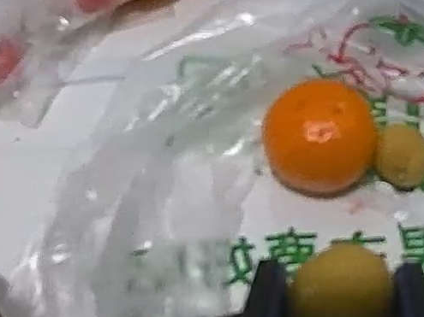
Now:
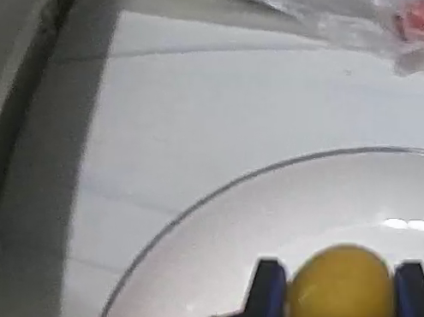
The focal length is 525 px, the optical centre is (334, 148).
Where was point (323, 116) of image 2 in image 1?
out of view
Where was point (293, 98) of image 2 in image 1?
out of view
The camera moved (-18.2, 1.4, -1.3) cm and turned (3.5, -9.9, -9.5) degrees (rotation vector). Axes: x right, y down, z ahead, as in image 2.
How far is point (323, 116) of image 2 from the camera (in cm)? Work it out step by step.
Match in image 1: out of view, so can't triangulate
Depth ≈ 25.4 cm
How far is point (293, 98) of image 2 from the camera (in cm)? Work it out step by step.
Match in image 1: out of view, so can't triangulate
Depth ≈ 26.4 cm
